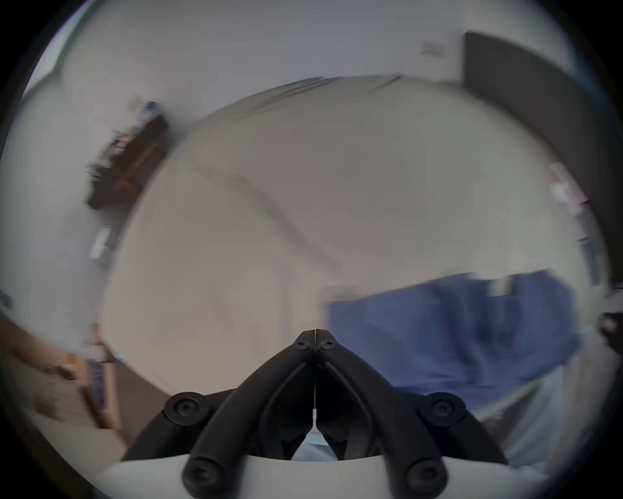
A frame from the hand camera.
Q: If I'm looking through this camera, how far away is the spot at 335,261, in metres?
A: 0.27 metres
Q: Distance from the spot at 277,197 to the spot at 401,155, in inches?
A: 11 inches
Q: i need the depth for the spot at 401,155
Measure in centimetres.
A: 35 centimetres
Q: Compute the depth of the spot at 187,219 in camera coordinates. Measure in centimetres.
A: 45 centimetres
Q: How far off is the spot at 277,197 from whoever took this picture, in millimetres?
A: 373 millimetres
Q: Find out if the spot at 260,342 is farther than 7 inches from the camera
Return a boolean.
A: true
